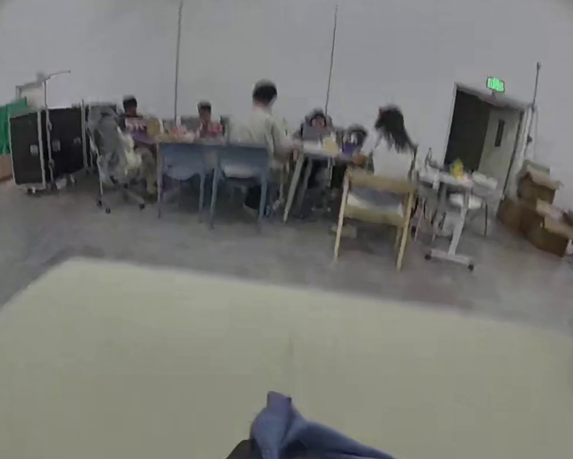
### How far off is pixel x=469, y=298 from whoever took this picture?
222 centimeters

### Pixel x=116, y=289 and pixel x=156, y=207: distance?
276 centimeters

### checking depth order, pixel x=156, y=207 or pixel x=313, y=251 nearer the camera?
pixel x=313, y=251

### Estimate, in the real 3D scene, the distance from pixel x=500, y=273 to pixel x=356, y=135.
193 centimeters

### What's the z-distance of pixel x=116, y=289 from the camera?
94 centimeters

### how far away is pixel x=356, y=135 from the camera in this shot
314 centimeters

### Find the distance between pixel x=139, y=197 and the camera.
347 centimeters

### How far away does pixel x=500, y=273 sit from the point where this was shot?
280 centimeters

